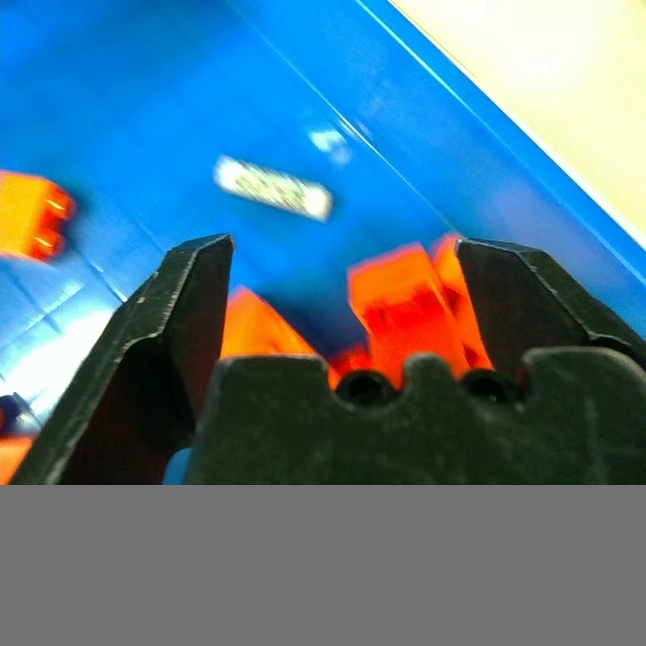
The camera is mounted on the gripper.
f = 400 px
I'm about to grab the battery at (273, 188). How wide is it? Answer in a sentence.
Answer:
The width across the battery at (273, 188) works out to 16 mm.
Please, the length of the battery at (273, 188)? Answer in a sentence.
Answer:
Physically, the battery at (273, 188) is about 53 mm in length.
